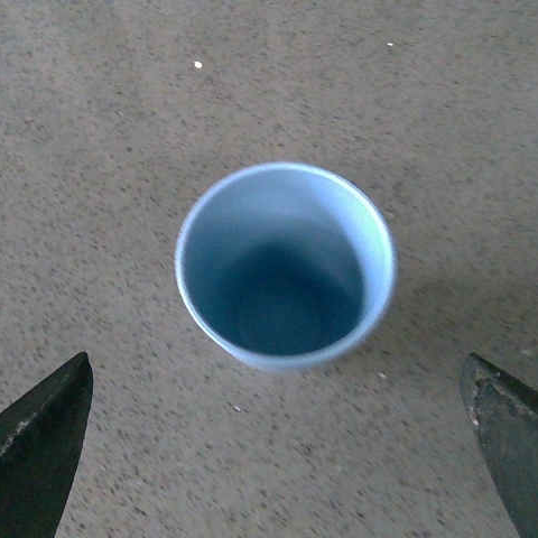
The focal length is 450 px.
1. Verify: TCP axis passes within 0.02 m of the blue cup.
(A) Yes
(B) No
(B) No
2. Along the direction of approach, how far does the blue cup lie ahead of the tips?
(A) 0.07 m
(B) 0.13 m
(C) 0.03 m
(B) 0.13 m
